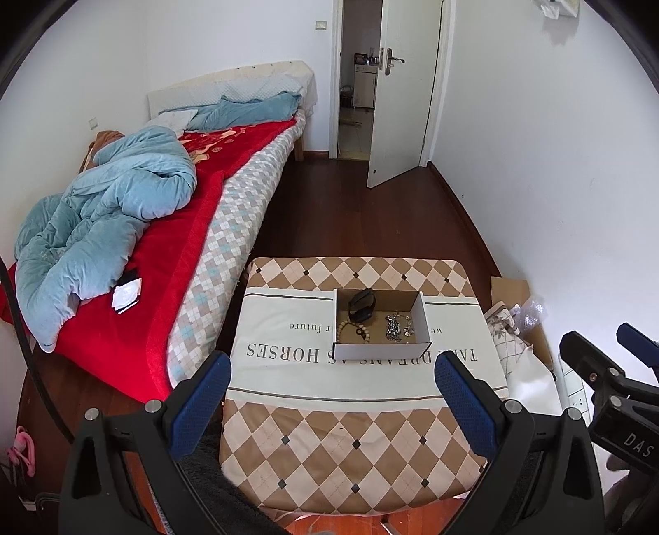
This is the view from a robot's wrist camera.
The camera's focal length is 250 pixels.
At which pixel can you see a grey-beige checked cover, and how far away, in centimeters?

x=231, y=230, 70.8 centimetres

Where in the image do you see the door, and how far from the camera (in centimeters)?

x=406, y=90, 138.1 centimetres

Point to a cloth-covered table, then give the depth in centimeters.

x=354, y=444, 36.4 centimetres

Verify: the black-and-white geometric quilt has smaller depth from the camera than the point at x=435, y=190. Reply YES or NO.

Not in this picture.

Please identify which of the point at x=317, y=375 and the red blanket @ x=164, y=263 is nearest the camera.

The point at x=317, y=375.

